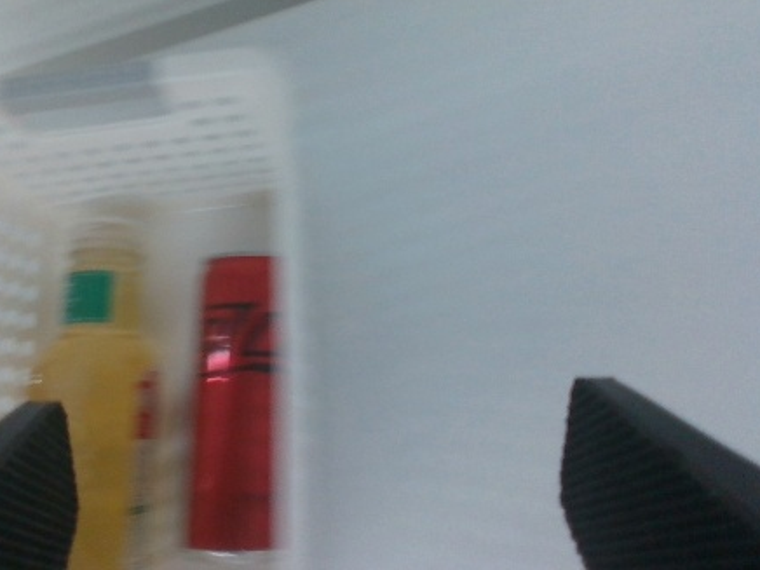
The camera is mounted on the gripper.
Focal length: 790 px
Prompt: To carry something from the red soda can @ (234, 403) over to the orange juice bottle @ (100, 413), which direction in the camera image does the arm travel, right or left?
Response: left

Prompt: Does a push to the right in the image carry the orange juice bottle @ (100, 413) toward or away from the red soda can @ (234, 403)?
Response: toward

